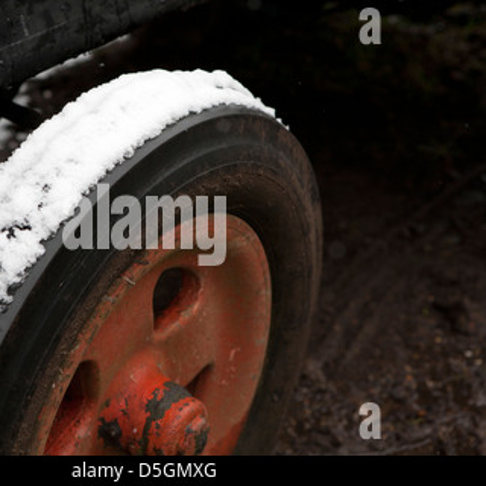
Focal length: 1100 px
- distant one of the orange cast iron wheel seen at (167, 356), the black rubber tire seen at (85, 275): The orange cast iron wheel
